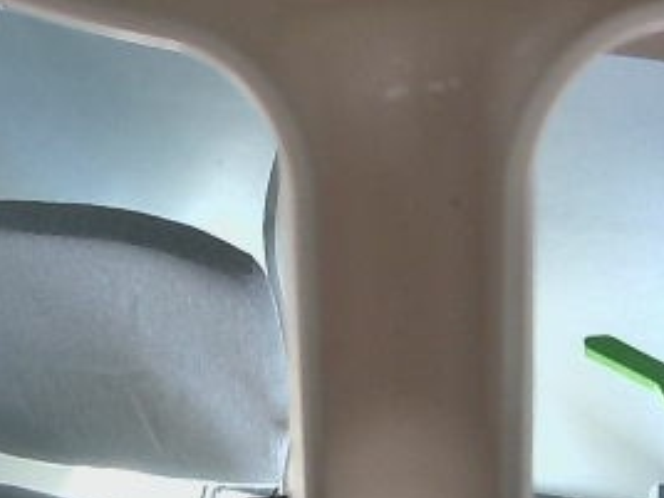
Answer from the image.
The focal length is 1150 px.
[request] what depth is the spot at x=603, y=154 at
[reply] around 1.27 m
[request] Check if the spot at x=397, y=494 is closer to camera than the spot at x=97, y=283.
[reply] yes
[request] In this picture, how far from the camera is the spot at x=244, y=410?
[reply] around 1.23 m
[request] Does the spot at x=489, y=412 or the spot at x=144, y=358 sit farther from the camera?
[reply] the spot at x=144, y=358
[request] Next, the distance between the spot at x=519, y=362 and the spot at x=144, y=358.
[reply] around 1.14 m
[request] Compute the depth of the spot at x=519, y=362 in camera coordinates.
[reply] around 0.13 m
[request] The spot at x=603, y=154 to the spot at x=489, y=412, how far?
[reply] around 1.18 m
